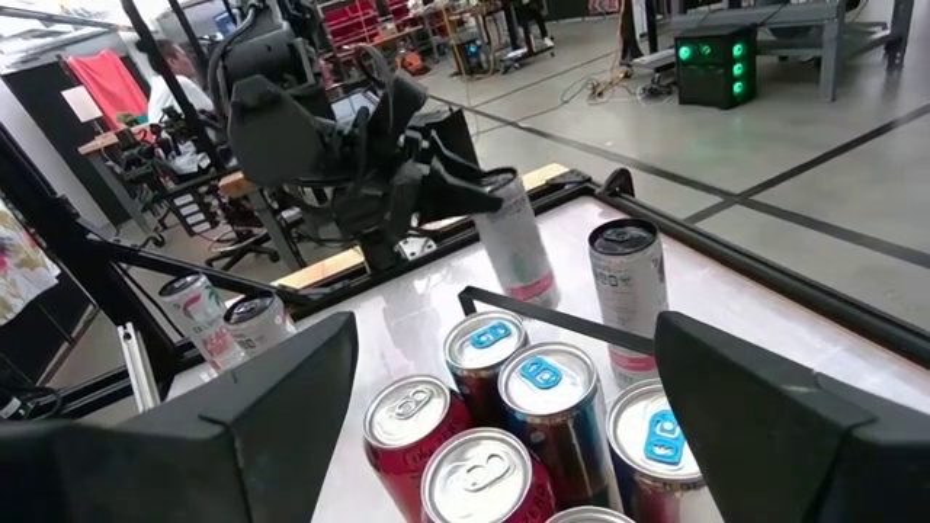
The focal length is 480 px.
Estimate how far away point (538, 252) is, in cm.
46.3
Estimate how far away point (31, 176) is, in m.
0.577
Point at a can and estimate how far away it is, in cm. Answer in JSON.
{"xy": [516, 234], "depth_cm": 44.5}
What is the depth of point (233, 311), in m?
0.486
